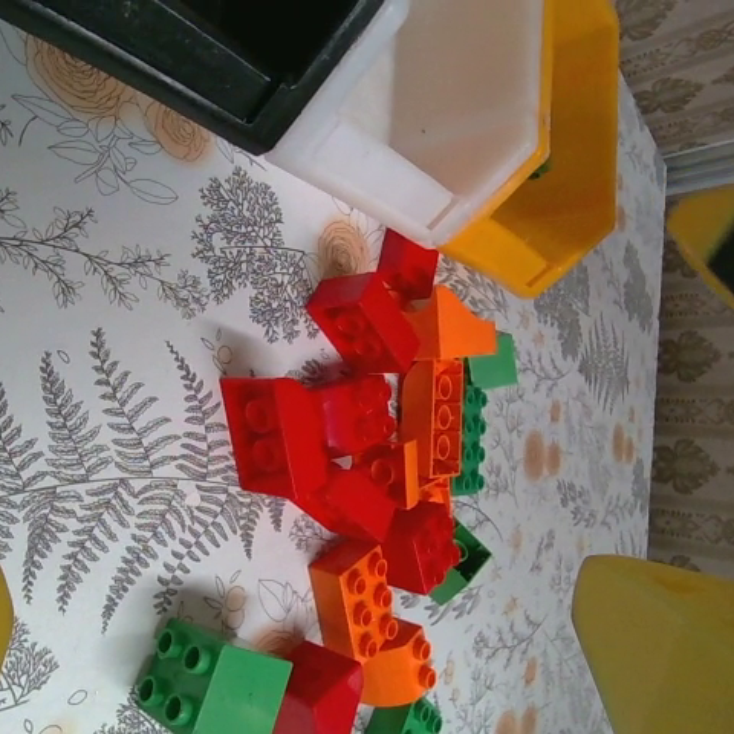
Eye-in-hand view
To increase the gap between the orange brick at pixel x=347, y=577 and the green brick at pixel x=202, y=684 by moving only the orange brick at pixel x=347, y=577, do I sweep it right or left in the image?
(A) left
(B) right
(B)

To pan the camera from the green brick at pixel x=202, y=684 toward the orange brick at pixel x=347, y=577, which way should it turn, right or left?
(A) left
(B) right
(B)

